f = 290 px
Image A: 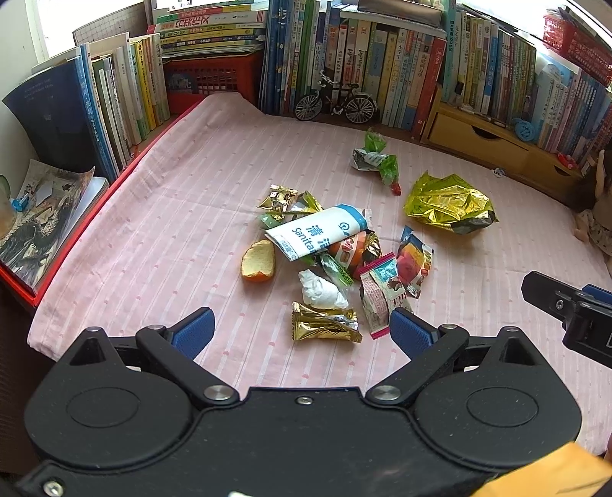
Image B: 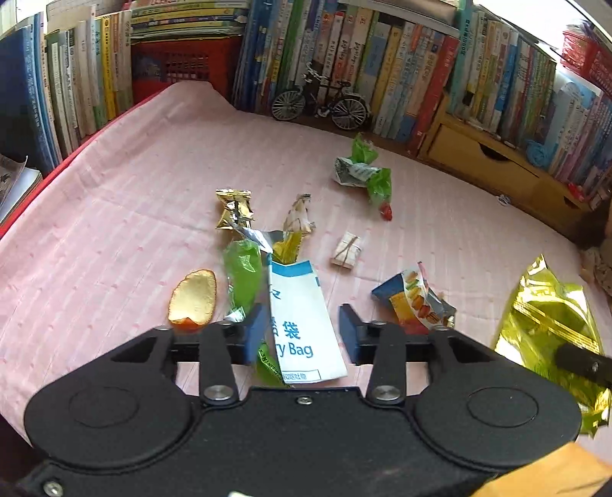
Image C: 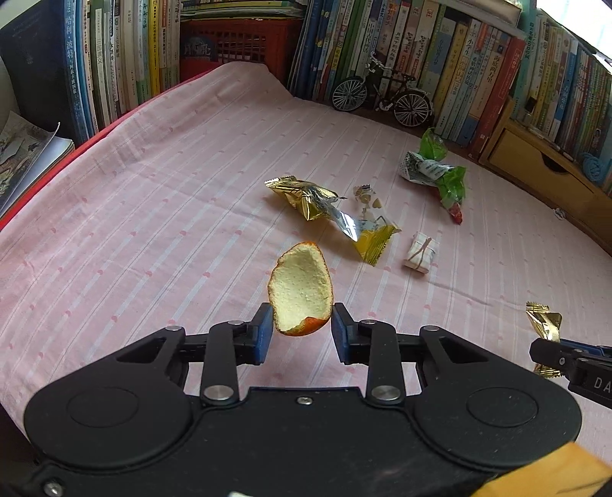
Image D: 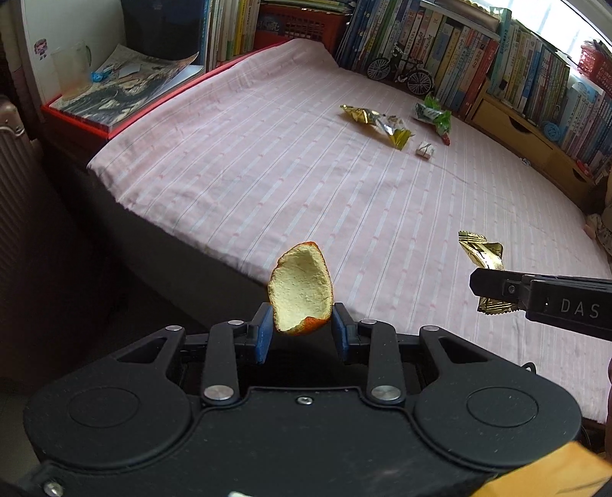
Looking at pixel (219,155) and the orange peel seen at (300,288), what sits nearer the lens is the orange peel seen at (300,288).
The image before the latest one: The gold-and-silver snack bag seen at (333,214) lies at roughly 0.244 metres from the camera.
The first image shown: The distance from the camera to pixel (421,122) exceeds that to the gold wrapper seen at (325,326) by 0.237 metres.
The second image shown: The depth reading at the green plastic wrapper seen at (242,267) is 0.223 metres.
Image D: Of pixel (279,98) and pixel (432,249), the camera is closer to pixel (432,249).
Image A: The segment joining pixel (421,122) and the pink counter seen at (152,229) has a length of 0.543 metres.
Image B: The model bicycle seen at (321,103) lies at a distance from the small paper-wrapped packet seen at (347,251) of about 0.316 metres.
